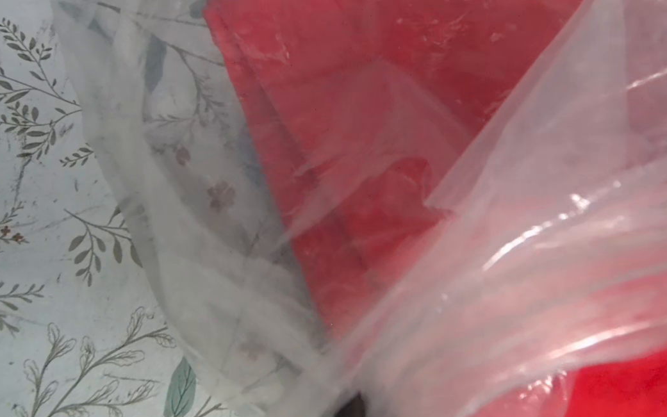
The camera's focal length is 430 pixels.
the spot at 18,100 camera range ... 247 millimeters.
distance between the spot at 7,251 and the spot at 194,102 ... 115 millimeters.
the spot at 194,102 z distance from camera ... 254 millimeters.
